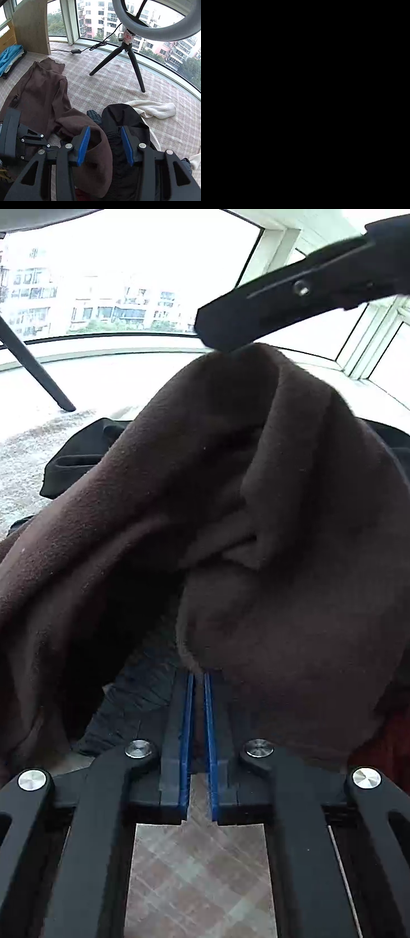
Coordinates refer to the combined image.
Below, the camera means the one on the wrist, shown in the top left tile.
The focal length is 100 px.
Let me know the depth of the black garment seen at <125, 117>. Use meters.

Maybe 0.228 meters.

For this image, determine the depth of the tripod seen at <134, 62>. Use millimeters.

Depth: 259 millimeters.

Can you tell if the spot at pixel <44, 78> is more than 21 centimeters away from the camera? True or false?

true

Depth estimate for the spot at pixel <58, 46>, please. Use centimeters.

About 45.9 centimeters from the camera.

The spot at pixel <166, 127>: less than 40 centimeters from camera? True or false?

true

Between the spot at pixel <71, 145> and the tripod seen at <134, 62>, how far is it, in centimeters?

That's roughly 27.4 centimeters.

